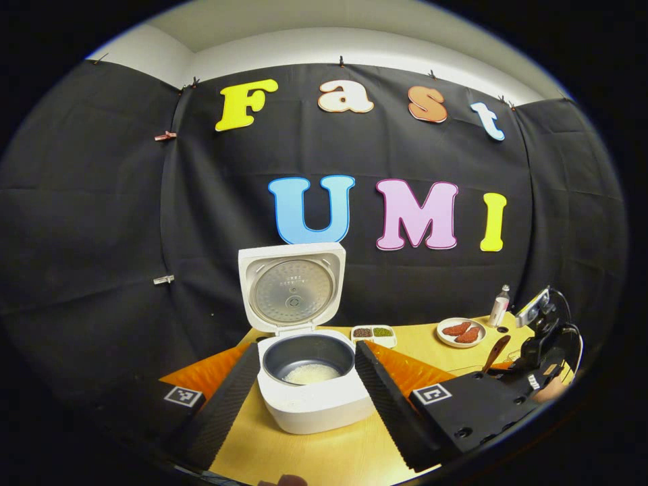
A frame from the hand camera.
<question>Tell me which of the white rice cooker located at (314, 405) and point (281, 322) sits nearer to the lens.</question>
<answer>The white rice cooker located at (314, 405).</answer>
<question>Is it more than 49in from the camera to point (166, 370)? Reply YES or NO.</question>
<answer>NO.</answer>
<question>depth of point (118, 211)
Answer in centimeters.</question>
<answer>Around 51.9cm.</answer>
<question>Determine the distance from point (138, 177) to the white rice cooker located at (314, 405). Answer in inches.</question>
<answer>Around 39.8in.</answer>
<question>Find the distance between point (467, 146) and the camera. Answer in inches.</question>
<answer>Around 29.2in.</answer>
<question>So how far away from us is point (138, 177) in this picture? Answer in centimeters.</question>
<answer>Around 59.4cm.</answer>
